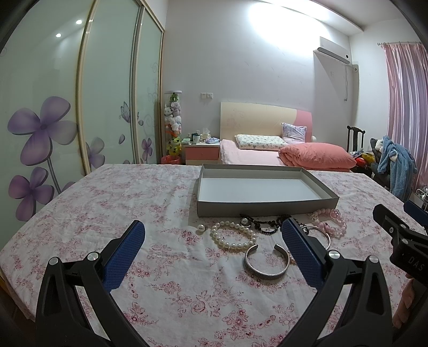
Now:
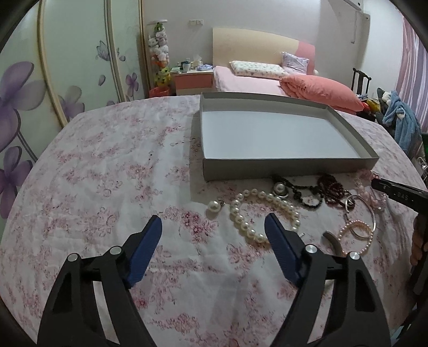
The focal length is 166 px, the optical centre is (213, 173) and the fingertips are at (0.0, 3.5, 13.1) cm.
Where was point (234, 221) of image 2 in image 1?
[212, 236]
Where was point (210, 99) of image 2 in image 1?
[209, 169]
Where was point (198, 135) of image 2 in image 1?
[197, 192]
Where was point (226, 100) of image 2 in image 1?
[221, 170]
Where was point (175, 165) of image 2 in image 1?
[181, 208]
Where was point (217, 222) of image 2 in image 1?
[202, 237]
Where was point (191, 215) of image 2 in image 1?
[186, 232]
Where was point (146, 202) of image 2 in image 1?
[160, 224]
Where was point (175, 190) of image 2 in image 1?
[179, 220]
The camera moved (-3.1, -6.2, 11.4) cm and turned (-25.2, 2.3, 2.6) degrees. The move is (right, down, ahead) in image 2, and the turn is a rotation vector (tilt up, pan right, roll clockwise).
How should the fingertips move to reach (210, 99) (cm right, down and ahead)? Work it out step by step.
Match in image 1: (209, 169)
Lens distortion: too large to triangulate
Depth ≈ 31.2 cm
Right of the camera ≈ -0.6 cm
Down from the camera ≈ -15.1 cm
Offset = (right, down, depth) − fingertips = (-0.6, -15.1, 31.2) − (0.0, 3.5, 13.1) = (-0.6, -18.6, 18.1) cm
Between the fingers? no
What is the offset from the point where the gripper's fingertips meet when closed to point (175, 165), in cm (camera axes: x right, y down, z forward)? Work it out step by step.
Match in image 1: (181, 208)
Lens distortion: too large to triangulate
Depth ≈ 21.0 cm
Right of the camera = (x − centre x) × depth / focal length = (175 − 213) × 21.0 / 166 = -4.8 cm
Down from the camera = (y − centre y) × depth / focal length = (165 − 173) × 21.0 / 166 = -1.0 cm
Offset = (right, down, depth) − fingertips = (-4.8, -1.0, 21.0) − (0.0, 3.5, 13.1) = (-4.8, -4.5, 7.9) cm
Between the fingers? no
